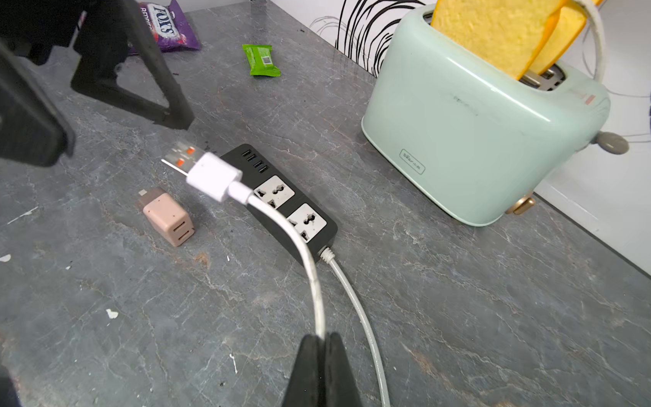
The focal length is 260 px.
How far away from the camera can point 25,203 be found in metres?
0.263

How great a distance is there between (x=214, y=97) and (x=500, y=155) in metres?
0.392

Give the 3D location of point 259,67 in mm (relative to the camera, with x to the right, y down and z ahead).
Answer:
(-114, -218, 439)

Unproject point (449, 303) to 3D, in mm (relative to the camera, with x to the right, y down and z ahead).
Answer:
(137, 102, 289)

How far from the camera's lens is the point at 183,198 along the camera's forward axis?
0.299 meters

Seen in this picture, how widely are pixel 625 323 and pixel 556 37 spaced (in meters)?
0.320

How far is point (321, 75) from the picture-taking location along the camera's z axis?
486mm

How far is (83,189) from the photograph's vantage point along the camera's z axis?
0.283 meters

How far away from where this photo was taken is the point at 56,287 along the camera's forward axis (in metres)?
0.230

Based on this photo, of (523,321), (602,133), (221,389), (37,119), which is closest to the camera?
(37,119)

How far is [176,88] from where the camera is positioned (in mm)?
165

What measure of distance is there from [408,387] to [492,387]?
3.35 inches

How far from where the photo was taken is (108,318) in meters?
0.224

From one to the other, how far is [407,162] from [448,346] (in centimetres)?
20.2

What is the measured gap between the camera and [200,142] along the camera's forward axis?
34.8 centimetres

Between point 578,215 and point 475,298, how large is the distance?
0.271 metres

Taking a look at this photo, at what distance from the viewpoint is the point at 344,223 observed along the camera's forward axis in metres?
0.320

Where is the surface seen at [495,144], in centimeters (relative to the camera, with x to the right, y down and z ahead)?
(16.7, -5.5, 25.7)

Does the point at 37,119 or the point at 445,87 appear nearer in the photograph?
the point at 37,119

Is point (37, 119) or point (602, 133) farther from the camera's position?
point (602, 133)

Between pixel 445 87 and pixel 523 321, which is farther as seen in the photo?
pixel 523 321

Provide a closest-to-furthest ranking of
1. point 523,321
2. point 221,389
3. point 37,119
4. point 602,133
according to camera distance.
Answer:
1. point 37,119
2. point 221,389
3. point 602,133
4. point 523,321

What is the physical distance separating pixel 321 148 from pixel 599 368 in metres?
0.394
